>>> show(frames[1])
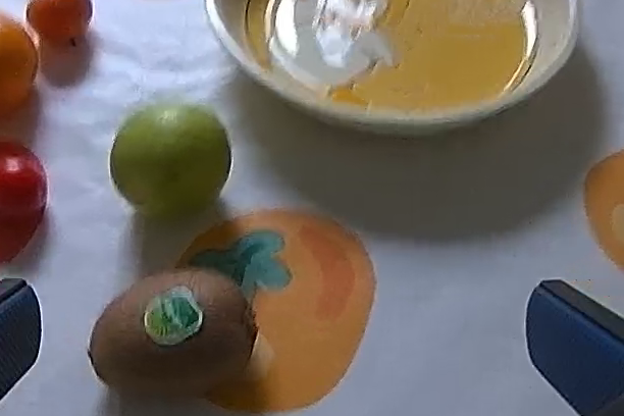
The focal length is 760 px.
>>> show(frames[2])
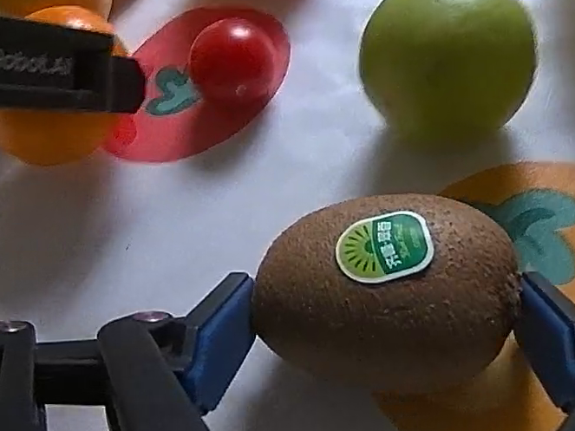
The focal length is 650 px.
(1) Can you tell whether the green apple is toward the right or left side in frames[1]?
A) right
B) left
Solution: B) left
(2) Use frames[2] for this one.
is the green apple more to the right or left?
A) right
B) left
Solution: A) right
